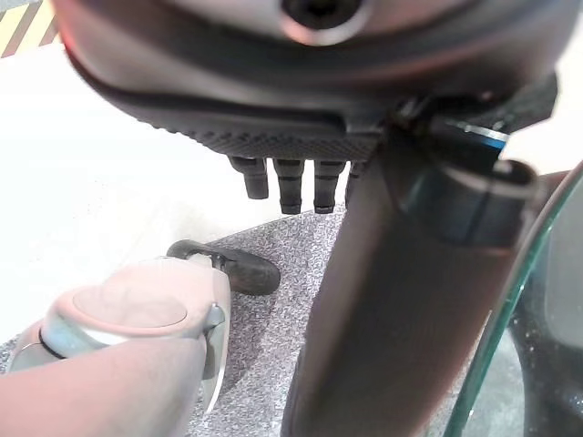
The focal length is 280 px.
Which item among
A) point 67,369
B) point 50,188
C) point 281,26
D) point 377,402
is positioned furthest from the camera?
point 50,188

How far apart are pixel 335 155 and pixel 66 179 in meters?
0.61

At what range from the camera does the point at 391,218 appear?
6.3cm

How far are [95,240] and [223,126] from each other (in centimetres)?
56.6

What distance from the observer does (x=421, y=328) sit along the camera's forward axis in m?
0.07

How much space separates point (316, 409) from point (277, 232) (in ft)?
1.54

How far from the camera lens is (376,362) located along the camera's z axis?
0.08 metres

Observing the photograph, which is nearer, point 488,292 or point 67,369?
point 488,292

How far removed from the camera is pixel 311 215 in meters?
0.58

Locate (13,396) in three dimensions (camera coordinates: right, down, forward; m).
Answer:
(-0.107, 0.061, 0.100)

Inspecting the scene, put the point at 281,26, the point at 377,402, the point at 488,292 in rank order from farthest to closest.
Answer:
the point at 377,402, the point at 488,292, the point at 281,26

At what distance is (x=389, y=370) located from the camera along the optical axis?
8.0cm

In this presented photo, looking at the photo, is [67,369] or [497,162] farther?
[67,369]

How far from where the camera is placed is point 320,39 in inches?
1.81

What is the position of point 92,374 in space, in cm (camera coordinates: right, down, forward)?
(-9.9, 6.7, 13.0)

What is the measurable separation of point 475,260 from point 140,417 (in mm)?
156

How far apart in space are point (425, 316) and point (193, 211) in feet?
1.73

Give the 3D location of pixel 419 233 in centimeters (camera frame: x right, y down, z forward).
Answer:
(2.6, 0.1, 6.1)

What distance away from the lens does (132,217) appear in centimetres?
51.3

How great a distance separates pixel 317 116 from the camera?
0.194ft

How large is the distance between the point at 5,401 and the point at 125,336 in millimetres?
74

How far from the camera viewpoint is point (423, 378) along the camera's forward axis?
7.9 cm

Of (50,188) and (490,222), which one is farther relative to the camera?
(50,188)
